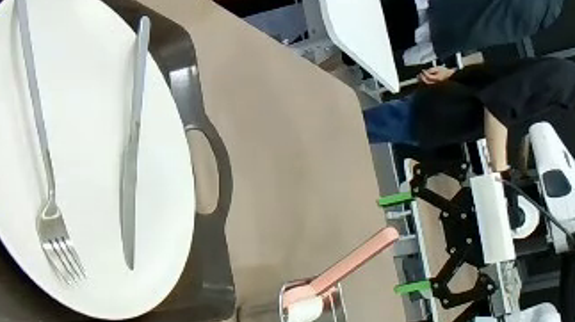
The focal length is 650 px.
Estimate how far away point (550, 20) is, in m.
2.84
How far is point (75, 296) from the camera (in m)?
0.40
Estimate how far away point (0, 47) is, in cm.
37.5
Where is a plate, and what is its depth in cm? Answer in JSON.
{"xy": [84, 43], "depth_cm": 46.2}
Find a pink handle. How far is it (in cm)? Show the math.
Pixel: (388, 233)
Edge pixels: (313, 290), (396, 231)
Span in pixels = √((396 - 313)² + (290 - 231)²) = 102 px
True span ≈ 10.6 cm
Distance from the camera = focal length · true span / span in pixels = 650 · 10.6 / 102 = 67.5 cm
